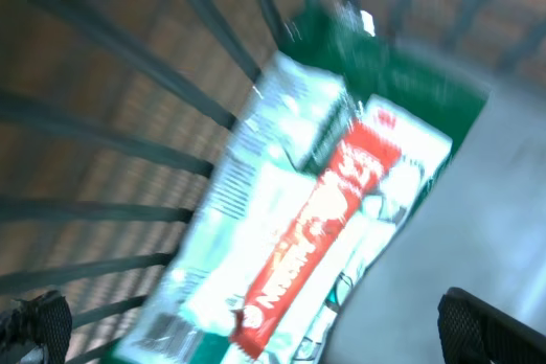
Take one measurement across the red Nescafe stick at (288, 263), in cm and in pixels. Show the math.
Physical span ≈ 16.2 cm
Endpoints: (233, 342), (379, 135)
Span in pixels = sqrt((379 - 233)^2 + (342 - 135)^2) = 253 px
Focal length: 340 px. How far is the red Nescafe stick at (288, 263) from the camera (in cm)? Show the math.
Distance from the camera = focal length * physical span / span in pixels = 340 * 16.2 / 253 = 21.8 cm
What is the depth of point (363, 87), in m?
0.224
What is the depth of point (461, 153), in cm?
21.8
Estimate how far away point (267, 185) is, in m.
0.227
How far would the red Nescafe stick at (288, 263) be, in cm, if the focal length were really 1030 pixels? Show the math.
Distance from the camera = focal length * physical span / span in pixels = 1030 * 16.2 / 253 = 66.0 cm
